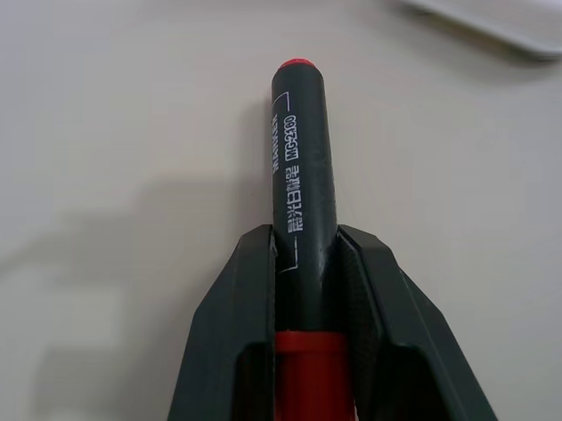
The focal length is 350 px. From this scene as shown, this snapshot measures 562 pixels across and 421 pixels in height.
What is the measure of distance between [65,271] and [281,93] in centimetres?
8.4

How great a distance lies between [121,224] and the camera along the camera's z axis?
0.107m

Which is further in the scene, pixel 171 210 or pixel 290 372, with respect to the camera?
pixel 171 210

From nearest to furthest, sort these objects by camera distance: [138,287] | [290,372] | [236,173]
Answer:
[290,372]
[138,287]
[236,173]

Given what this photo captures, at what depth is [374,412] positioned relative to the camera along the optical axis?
65 millimetres

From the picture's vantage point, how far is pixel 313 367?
72 mm

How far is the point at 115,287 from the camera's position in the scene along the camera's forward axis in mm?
97

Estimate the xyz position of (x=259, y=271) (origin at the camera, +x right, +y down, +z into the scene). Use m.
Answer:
(-0.004, 0.012, 0.071)

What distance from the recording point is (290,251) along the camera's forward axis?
0.281ft

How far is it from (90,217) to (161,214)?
22 millimetres

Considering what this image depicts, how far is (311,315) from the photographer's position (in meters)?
0.076

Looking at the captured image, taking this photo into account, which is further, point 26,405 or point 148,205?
point 148,205

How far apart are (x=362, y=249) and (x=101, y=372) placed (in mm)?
70

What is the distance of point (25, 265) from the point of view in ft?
0.333

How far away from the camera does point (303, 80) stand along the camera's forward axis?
0.112 meters

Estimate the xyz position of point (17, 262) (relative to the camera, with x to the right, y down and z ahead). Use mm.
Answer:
(-78, 15, 102)

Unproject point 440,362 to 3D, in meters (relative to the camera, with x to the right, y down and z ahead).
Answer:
(0.026, 0.025, 0.058)

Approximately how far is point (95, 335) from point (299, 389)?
0.183 feet

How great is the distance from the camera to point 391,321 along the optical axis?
0.060 meters

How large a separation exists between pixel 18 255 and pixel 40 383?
0.039 m

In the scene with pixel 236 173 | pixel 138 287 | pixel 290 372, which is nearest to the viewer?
pixel 290 372

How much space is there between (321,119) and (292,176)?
0.024m

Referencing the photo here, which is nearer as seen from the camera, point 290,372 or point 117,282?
point 290,372
